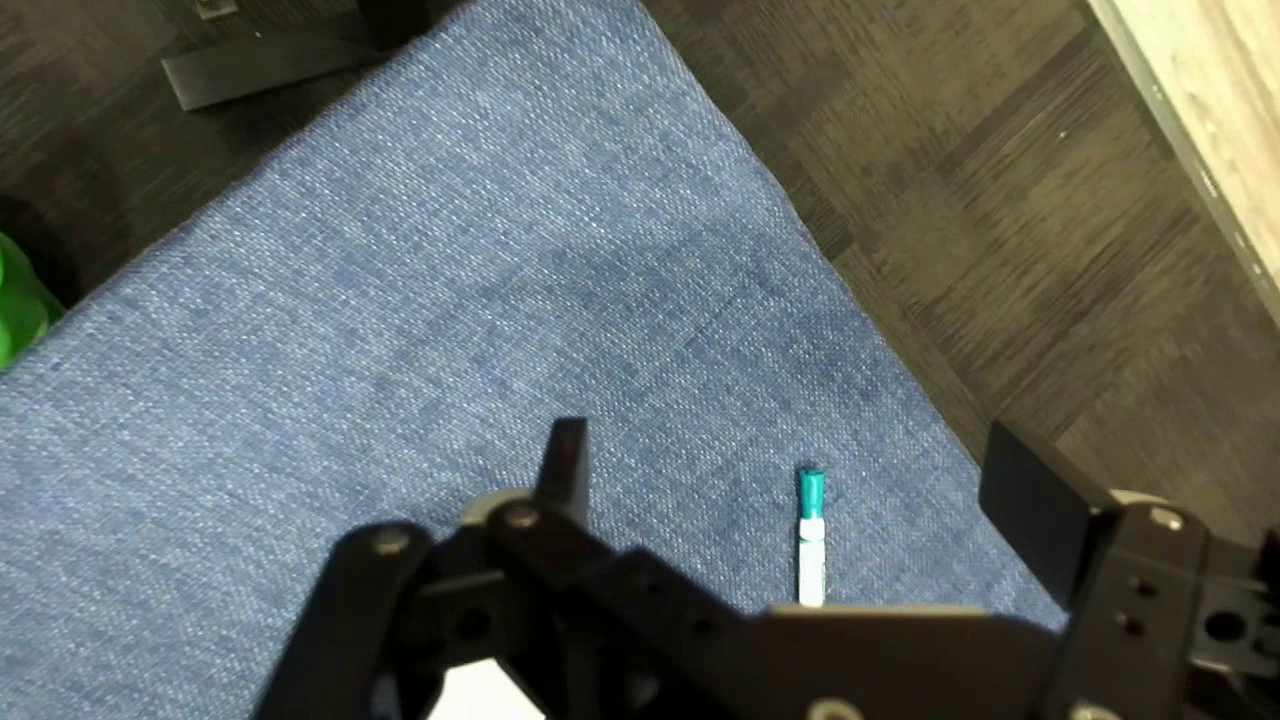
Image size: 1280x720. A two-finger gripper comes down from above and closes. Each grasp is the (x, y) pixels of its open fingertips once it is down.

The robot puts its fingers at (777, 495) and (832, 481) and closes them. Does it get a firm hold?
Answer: Yes

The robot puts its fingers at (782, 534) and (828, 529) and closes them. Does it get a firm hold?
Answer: Yes

